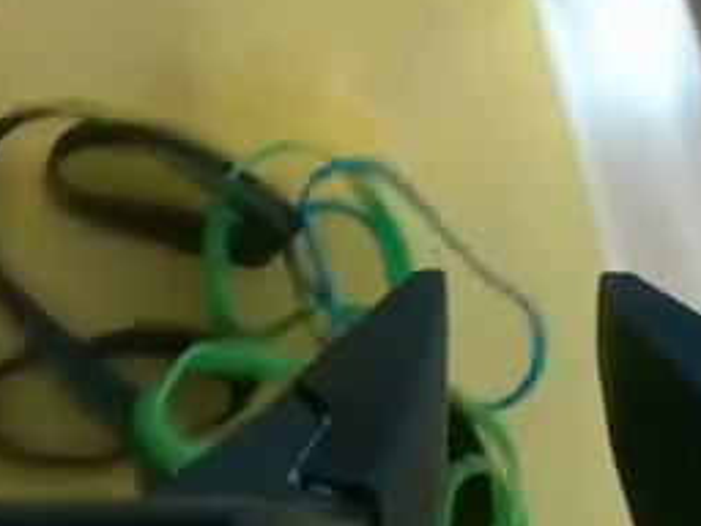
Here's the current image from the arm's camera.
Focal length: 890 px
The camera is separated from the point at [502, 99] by eleven inches.
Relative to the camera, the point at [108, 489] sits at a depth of eight inches.
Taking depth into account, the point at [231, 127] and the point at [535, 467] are five inches apart.
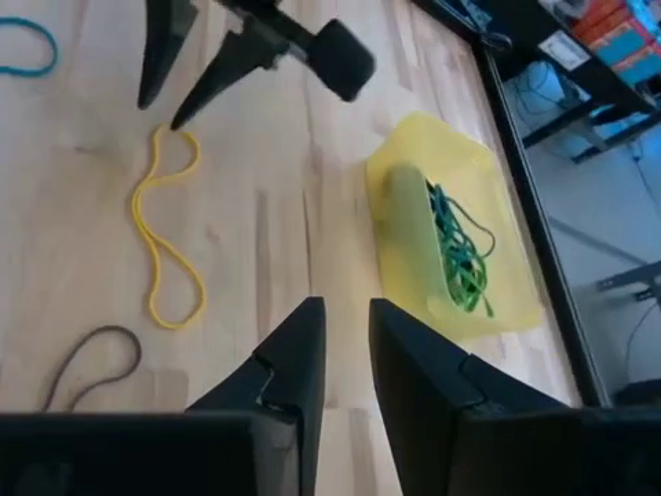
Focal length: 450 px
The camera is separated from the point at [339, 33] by ten inches.
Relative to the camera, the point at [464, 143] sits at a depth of seventeen inches.
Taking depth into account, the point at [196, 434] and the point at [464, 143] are seventeen inches apart.
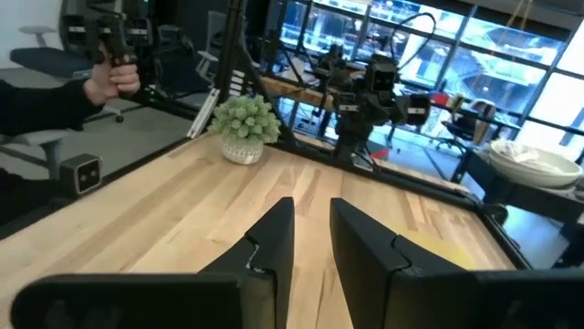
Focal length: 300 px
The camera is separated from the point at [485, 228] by twenty-seven inches.
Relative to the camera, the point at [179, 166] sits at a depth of twenty-three inches.
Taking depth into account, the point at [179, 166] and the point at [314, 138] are eighteen inches apart.
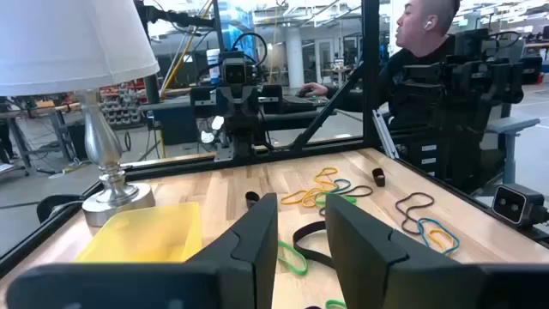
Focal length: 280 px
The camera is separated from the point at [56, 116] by one hundred twenty-three inches.
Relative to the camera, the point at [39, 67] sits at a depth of fifteen inches.
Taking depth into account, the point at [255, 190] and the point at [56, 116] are one hundred forty-five inches apart.
